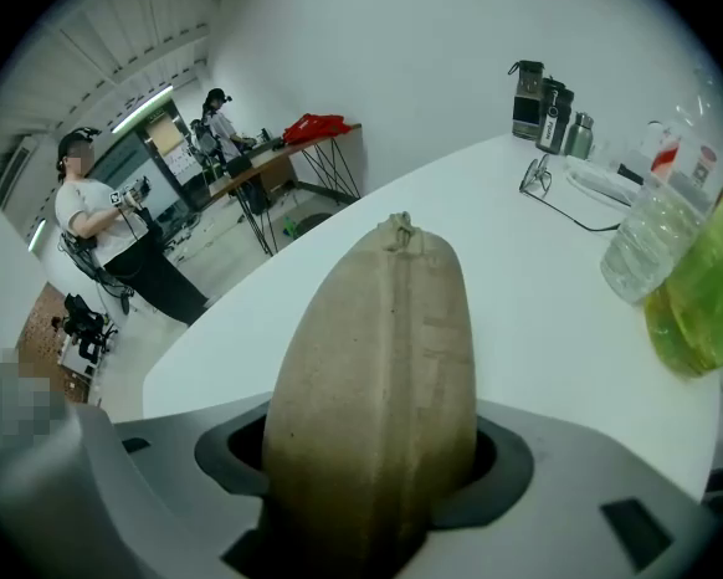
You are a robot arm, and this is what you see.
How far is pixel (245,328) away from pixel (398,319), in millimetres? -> 161 mm
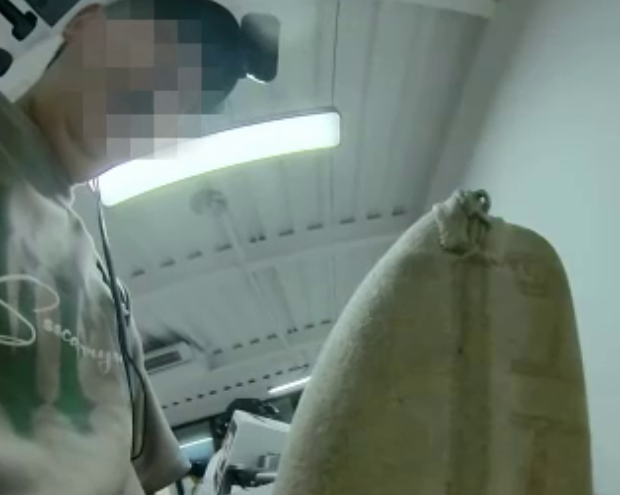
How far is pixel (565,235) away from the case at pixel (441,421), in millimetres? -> 1337 mm
